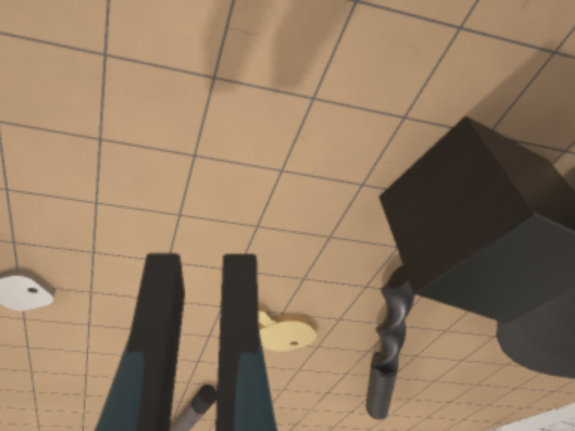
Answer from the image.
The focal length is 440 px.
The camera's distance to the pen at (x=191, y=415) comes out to 25.3 centimeters.
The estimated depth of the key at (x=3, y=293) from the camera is 16.1 centimeters.
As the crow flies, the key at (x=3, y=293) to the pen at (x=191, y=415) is 13.3 centimeters.
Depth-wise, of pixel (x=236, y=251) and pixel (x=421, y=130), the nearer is pixel (x=421, y=130).
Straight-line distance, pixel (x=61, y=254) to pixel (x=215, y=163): 7.1 centimeters.
